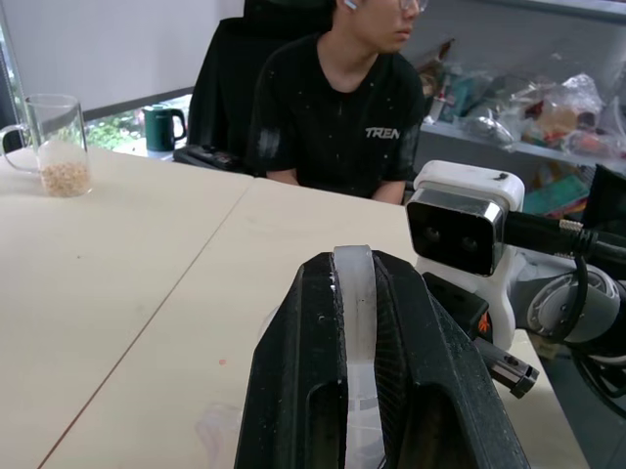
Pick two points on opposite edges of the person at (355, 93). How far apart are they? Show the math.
Physical size ≈ 41.0 cm
Edges: (258, 77), (424, 105)
Apparent size = √((424 − 258)² + (105 − 77)²) = 168 px
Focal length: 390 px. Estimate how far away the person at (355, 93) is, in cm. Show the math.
Depth = focal length × physical size ÷ apparent size = 390 × 41.0 ÷ 168 = 95.2 cm
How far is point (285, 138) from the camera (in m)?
0.916
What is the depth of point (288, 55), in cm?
87.8
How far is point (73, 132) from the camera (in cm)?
49.5
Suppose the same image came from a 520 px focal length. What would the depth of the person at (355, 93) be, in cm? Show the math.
Depth = focal length × physical size ÷ apparent size = 520 × 41.0 ÷ 168 = 126.9 cm
